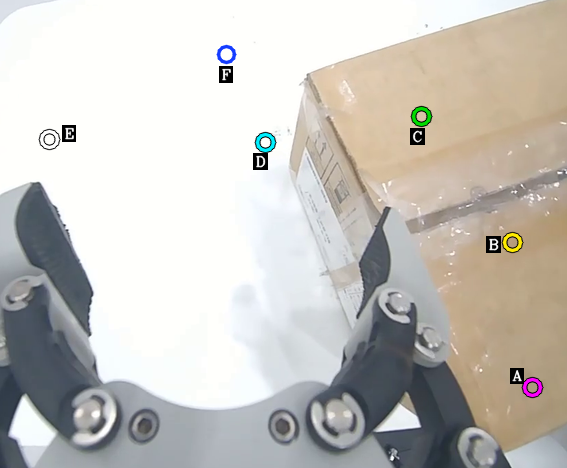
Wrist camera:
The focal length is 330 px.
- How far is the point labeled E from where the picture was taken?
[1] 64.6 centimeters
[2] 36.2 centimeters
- 2
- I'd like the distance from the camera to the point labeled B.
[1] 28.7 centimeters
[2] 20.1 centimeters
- 2
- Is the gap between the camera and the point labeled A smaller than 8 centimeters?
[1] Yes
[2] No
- 2
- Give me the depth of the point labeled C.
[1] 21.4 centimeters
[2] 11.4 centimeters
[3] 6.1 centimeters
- 1
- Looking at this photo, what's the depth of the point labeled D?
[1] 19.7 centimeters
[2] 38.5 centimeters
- 2
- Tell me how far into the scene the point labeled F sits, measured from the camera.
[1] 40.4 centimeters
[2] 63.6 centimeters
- 1
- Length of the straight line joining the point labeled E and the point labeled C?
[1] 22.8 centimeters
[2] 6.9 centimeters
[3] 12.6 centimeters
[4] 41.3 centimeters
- 4
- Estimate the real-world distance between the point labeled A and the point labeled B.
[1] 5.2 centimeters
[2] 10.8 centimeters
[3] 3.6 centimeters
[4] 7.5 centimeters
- 4
